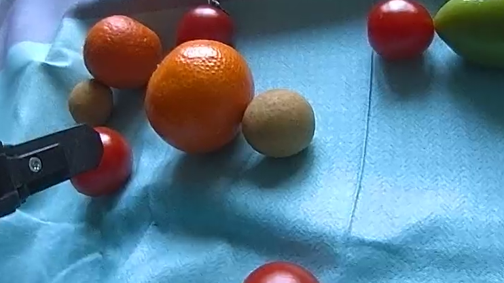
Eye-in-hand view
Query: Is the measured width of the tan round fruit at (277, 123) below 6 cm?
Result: Yes.
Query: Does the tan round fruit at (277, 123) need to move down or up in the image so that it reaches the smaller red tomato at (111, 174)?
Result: Down.
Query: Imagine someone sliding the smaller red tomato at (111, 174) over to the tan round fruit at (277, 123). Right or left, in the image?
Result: Right.
